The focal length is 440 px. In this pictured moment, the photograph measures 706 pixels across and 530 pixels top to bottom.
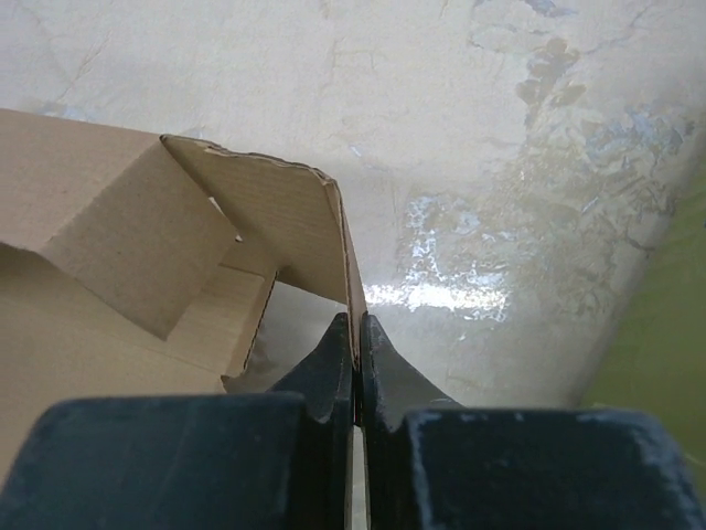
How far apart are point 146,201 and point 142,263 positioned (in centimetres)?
1.9

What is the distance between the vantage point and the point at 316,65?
0.993 ft

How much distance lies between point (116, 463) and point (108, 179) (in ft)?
0.357

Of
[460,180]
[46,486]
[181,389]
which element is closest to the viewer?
[46,486]

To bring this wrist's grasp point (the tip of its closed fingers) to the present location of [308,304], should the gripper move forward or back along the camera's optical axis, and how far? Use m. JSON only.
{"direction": "forward", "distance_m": 0.124}

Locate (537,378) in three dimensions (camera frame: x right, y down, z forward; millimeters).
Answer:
(108, 66, 266)

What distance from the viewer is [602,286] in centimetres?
27.7

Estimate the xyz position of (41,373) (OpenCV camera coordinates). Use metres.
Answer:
(-0.176, 0.056, 0.235)

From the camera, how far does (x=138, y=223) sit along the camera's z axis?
0.127 m

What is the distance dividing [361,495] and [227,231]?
0.339ft

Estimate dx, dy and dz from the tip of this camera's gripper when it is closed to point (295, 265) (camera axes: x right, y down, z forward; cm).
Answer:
(-2.7, -2.0, 3.5)

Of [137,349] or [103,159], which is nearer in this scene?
[103,159]

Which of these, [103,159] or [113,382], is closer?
[103,159]

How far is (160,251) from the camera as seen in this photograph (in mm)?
137

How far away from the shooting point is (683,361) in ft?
0.562

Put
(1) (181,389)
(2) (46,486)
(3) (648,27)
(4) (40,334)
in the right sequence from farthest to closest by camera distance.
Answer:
(3) (648,27), (4) (40,334), (1) (181,389), (2) (46,486)

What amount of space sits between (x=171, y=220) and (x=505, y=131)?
237 millimetres

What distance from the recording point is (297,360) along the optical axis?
0.267m

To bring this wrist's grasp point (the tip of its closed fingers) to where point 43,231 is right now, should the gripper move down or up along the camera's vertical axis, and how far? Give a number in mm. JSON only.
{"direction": "up", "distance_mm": 28}

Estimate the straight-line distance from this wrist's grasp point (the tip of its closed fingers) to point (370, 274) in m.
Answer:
0.129

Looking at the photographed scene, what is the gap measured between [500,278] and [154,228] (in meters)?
0.210

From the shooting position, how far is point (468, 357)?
0.880ft

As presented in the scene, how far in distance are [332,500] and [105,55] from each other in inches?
13.82

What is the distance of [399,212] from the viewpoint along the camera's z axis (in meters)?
0.284

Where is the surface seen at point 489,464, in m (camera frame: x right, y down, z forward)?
(0.009, 0.014, 0.031)

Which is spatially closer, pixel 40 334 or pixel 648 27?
pixel 40 334

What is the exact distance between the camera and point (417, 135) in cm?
29.4
